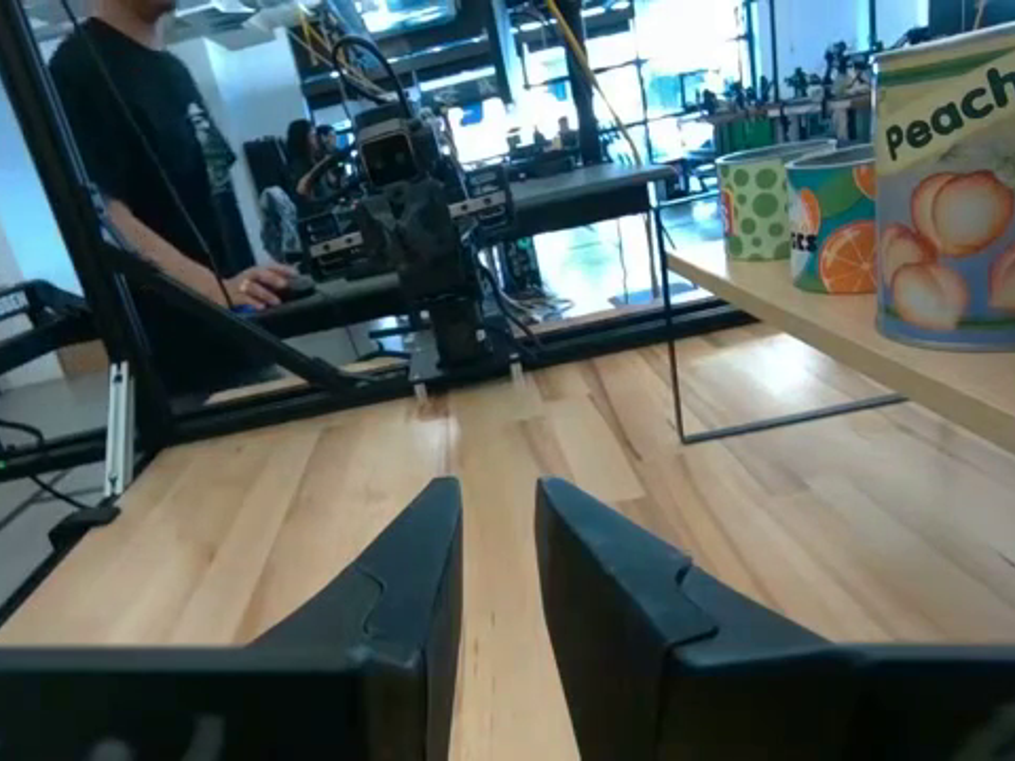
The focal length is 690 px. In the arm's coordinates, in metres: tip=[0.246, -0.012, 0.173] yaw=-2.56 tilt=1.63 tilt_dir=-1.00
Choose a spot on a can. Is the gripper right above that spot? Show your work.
Can: at (834, 182)
Going straight down, the gripper lands: below the picture
Gap right in the picture ~ 0.164 m
Gap up in the picture ~ 0.214 m
Picture right, in the arm's axes = (cos(yaw), sin(yaw)) = (cos(-2.56), sin(-2.56)) = (-0.836, -0.549)
Picture up, in the arm's axes = (-sin(yaw), cos(yaw)) = (0.549, -0.836)
Move = gap right * picture right + gap up * picture up = 0.164 * (-0.836, -0.549) + 0.214 * (0.549, -0.836) = (-0.020, -0.269) m
Goal = tip + move = (0.246, -0.012) + (-0.020, -0.269) = (0.226, -0.281) m
Distance to move = sqrt((-0.020)**2 + (-0.269)**2) = 0.270 m
Lined up (within 0.02 m)? 0.270 >= 0.02, so no
